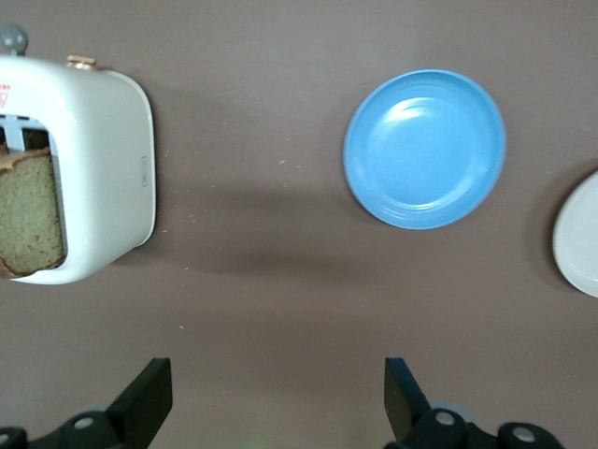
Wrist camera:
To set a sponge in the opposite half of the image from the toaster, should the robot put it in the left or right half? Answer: right
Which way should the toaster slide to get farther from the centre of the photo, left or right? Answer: left
